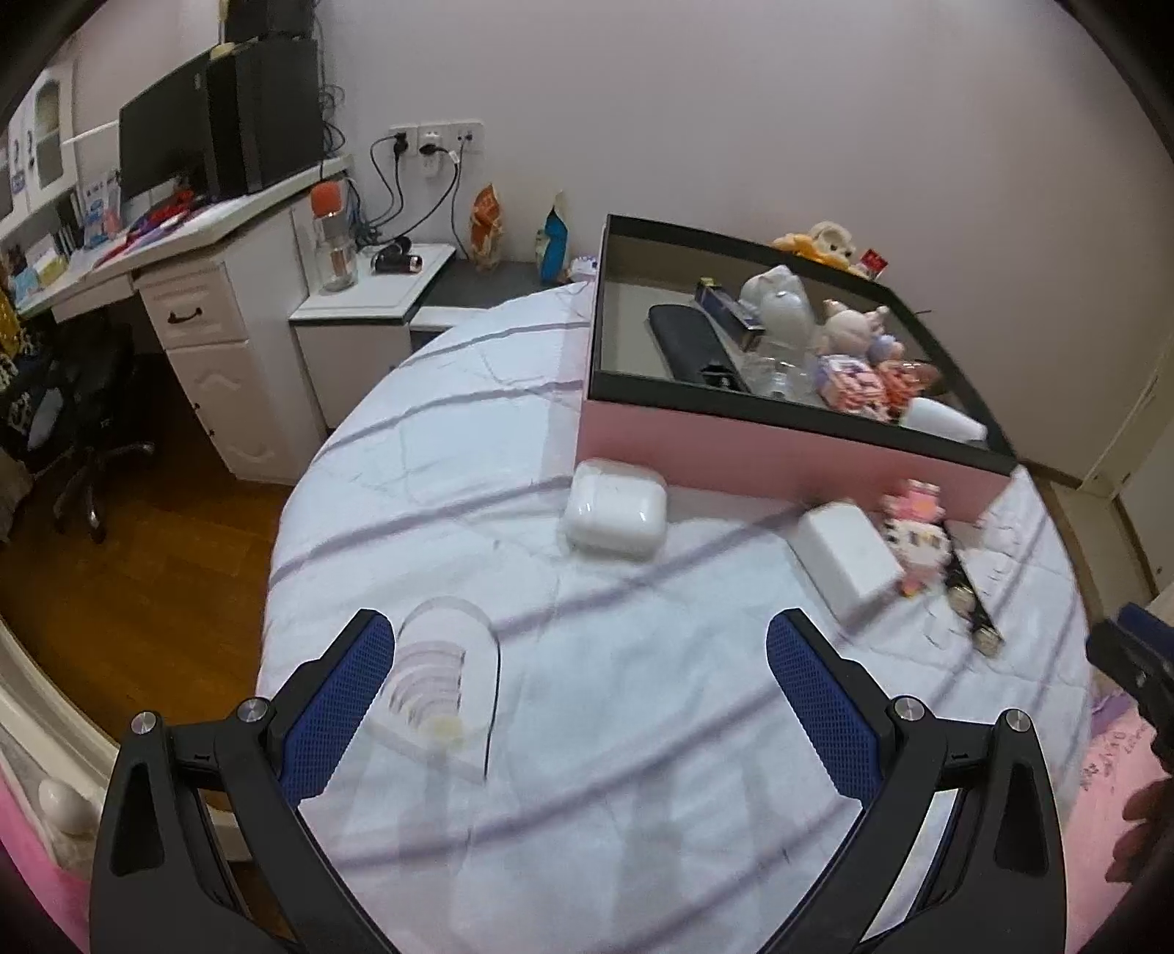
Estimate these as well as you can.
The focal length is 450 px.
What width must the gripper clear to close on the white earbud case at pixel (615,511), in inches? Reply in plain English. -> The white earbud case at pixel (615,511) has a width of 1.7 in.
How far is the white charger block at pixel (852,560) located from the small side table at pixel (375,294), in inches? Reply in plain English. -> The 3D distance between the white charger block at pixel (852,560) and the small side table at pixel (375,294) comes to 39.5 in.
